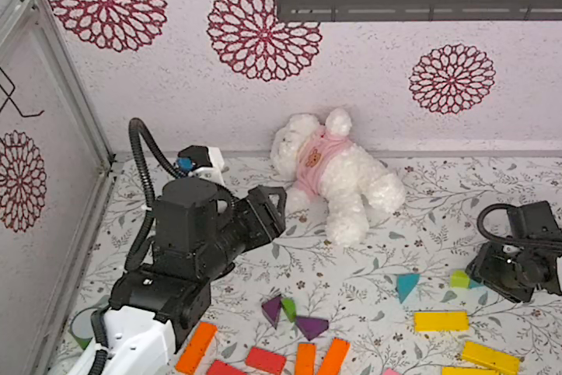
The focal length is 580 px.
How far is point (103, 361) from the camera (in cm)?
50.1
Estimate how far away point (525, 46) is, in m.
1.089
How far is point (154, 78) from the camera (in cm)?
112.5
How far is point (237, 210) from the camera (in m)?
0.707
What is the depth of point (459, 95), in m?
1.182
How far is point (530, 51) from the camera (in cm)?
110.2
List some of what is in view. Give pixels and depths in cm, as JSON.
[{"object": "left teal triangle block", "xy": [406, 282], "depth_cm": 103.1}, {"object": "white teddy bear pink shirt", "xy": [320, 161], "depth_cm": 111.2}, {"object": "right purple triangle block", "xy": [310, 327], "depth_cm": 97.2}]
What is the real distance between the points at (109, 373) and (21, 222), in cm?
62.2
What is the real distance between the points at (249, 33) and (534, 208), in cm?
59.9
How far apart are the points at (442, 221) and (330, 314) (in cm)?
30.0
